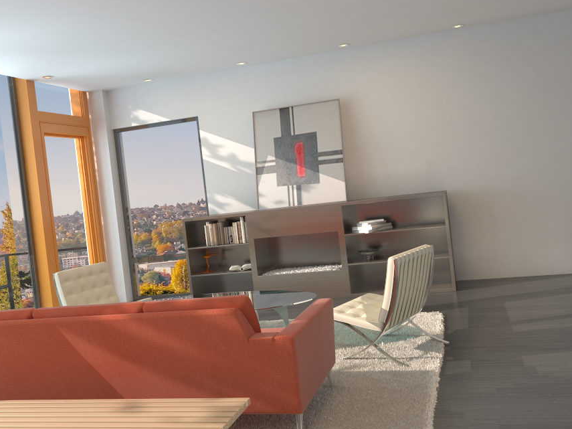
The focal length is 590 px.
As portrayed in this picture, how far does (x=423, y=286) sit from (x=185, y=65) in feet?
14.8

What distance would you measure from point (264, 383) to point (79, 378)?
1.16 meters

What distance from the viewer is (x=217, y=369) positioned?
3.30 meters

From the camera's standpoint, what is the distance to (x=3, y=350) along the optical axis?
367 cm

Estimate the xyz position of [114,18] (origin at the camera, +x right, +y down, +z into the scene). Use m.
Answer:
(-1.59, -1.81, 5.43)

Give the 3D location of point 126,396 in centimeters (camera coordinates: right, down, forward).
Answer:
(-93, 106, 352)

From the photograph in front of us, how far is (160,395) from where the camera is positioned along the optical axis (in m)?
3.45

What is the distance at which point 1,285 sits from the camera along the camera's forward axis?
23.2 ft

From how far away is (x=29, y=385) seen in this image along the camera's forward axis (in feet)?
12.1

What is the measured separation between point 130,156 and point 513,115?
537 cm

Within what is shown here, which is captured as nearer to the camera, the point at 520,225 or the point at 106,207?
the point at 520,225

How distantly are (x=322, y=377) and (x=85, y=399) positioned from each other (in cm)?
143

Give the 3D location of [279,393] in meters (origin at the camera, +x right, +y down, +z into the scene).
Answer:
(-0.03, 0.97, 3.24)

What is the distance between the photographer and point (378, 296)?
5132 mm

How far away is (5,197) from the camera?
23.8ft

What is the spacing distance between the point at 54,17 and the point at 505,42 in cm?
514

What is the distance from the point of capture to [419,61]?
749 cm

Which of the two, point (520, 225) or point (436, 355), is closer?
point (436, 355)

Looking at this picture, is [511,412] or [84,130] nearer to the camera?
[511,412]

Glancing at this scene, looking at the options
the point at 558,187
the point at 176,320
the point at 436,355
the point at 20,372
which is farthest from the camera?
the point at 558,187

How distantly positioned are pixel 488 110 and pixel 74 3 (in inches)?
193

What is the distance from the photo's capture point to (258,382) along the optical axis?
3.26 m

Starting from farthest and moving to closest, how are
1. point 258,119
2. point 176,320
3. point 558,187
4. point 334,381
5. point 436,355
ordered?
1. point 258,119
2. point 558,187
3. point 436,355
4. point 334,381
5. point 176,320
